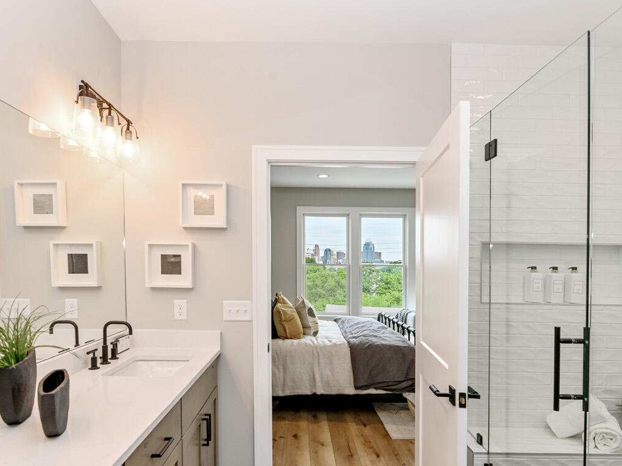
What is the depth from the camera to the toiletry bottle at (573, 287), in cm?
231.0
